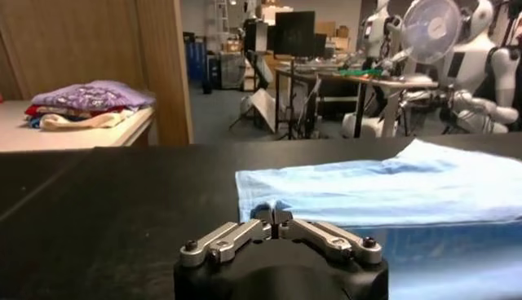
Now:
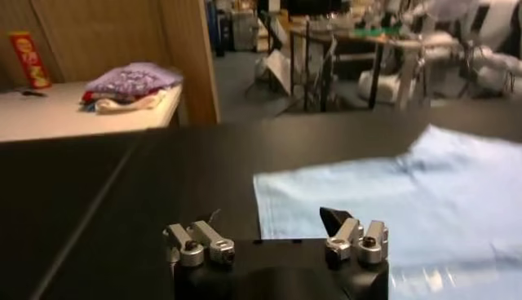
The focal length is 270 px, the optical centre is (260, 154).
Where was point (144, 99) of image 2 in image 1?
[101, 117]
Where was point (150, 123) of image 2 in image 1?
[104, 143]
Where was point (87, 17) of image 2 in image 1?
[57, 33]
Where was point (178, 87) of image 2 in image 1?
[147, 109]
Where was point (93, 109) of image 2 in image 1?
[37, 125]
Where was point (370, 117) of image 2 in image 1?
[366, 146]
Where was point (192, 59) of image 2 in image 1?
[167, 82]
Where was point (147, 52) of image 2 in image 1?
[121, 74]
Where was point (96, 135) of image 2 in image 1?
[23, 153]
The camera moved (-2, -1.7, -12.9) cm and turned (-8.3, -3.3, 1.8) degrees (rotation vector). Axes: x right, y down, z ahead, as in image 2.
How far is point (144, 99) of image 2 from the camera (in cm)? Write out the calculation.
Same point in image 1: (101, 117)
Lens distortion: small
Without the rotation = (101, 117) rotated by (8.3, 3.3, -1.8) degrees = (115, 83)
Disparity in x = 115 − 144 = -29 px
Pixels from centre = 115 − 260 = -145 px
Depth = (focal length × move right − pixels from centre × move ahead) / disparity = (270 × (-2) − (-145) × (-12.9)) / (-29) = (-540 − 1870.5) / (-29) = -2410.5 / (-29) = 83.1 cm
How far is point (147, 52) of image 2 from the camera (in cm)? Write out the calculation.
Same point in image 1: (121, 74)
Lens distortion: small
Without the rotation = (121, 74) rotated by (8.3, 3.3, -1.8) degrees = (130, 37)
Disparity in x = 130 − 147 = -17 px
Pixels from centre = 130 − 260 = -130 px
Depth = (focal length × move right − pixels from centre × move ahead) / disparity = (270 × (-2) − (-130) × (-12.9)) / (-17) = (-540 − 1677) / (-17) = -2217 / (-17) = 130.4 cm
